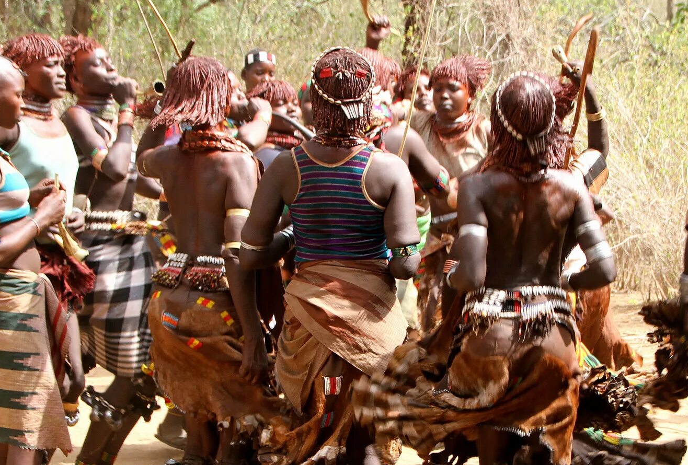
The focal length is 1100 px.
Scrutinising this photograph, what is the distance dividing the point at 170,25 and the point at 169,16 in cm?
34

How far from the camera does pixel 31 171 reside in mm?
5181

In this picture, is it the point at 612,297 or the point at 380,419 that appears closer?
the point at 380,419

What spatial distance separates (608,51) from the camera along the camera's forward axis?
13.6 metres

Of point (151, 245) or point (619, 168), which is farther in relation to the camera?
point (619, 168)

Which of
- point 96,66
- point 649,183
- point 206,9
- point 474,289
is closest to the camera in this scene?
point 474,289

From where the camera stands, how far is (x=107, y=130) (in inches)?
246

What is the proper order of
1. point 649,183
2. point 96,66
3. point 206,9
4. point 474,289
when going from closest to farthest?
point 474,289, point 96,66, point 649,183, point 206,9

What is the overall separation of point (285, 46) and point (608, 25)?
4197mm

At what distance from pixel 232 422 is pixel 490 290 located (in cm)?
134

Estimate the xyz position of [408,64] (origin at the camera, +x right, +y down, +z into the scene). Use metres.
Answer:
(0.69, -1.80, 11.96)

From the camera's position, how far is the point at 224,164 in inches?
183

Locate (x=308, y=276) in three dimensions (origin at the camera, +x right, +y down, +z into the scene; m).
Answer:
(-0.14, 0.17, 4.34)

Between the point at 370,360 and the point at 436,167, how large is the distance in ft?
3.85

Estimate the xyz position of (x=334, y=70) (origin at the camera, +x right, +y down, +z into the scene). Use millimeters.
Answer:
(-37, -620, 4277)

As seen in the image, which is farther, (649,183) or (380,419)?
(649,183)

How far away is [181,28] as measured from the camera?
15570 mm

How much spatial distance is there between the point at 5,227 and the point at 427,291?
2.76 meters

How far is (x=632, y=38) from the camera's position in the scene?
42.2 feet

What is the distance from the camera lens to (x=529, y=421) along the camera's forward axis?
3941mm

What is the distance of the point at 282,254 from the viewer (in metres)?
4.50

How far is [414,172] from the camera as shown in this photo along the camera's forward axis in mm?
4990

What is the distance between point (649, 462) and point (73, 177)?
9.99 ft
